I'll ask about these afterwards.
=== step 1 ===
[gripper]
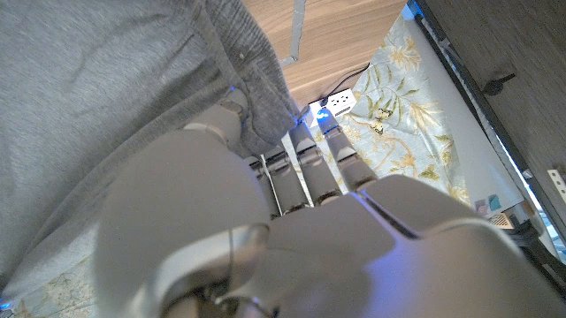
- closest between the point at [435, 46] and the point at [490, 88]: The point at [490, 88].
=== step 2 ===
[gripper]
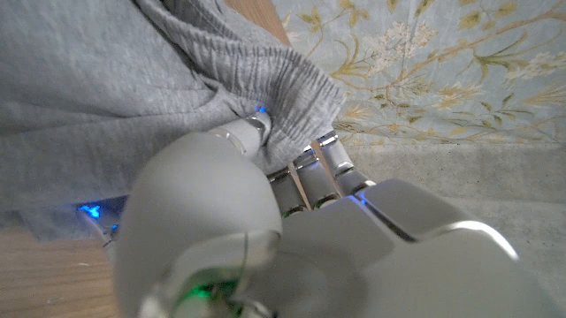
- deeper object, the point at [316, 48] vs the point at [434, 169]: The point at [434, 169].
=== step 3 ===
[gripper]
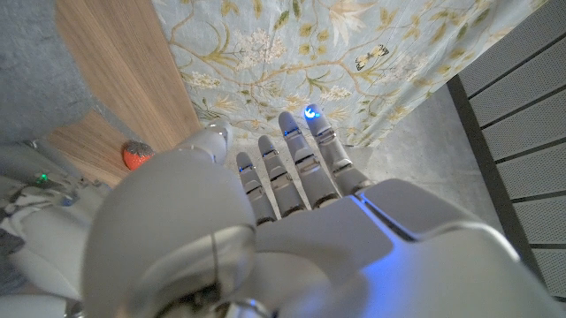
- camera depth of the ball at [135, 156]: 0.32 m.
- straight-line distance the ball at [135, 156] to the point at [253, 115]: 0.49 m.
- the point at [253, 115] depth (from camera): 0.77 m.
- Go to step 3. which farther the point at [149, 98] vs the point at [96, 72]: The point at [149, 98].
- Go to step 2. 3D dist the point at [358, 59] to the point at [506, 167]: 0.66 m.
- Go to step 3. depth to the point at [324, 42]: 0.48 m.
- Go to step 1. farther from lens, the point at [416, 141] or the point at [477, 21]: The point at [477, 21].
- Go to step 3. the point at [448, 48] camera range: 0.50 m.
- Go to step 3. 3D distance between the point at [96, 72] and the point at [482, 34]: 0.76 m.
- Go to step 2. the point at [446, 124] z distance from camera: 0.63 m.
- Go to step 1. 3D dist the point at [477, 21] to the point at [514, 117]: 0.59 m.
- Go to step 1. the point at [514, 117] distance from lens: 1.23 m.
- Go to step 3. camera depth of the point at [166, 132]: 0.48 m.
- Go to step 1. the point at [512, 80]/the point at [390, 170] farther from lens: The point at [512, 80].
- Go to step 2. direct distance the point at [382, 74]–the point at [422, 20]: 0.13 m.
